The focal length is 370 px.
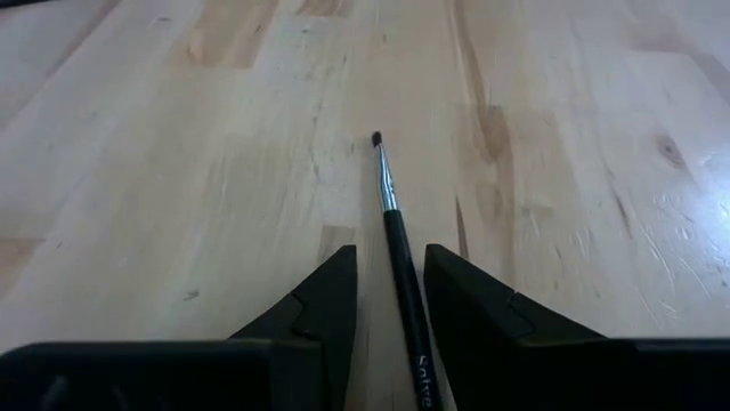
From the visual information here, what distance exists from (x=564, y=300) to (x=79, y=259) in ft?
0.443

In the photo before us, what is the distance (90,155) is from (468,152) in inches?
5.06

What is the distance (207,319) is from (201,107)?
8.0 cm

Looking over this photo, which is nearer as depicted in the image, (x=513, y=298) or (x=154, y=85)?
(x=513, y=298)

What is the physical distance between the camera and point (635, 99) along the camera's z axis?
14.3 cm

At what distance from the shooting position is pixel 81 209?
0.371 ft

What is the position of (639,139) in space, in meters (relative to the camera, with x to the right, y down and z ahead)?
(0.099, -0.022, 0.132)

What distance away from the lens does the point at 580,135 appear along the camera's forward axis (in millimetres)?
133

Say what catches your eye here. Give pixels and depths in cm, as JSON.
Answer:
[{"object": "thin dark brush", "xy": [394, 233], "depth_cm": 10.6}]

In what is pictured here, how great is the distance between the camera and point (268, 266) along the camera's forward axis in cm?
10.4

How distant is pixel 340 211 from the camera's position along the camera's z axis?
114mm

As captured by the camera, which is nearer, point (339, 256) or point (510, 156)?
point (339, 256)

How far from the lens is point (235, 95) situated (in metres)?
0.142

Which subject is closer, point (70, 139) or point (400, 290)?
point (400, 290)

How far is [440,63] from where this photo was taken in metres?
0.154

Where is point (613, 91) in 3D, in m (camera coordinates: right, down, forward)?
(0.099, -0.044, 0.146)

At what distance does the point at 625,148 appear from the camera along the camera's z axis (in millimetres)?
129

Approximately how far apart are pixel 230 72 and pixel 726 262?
0.178 m
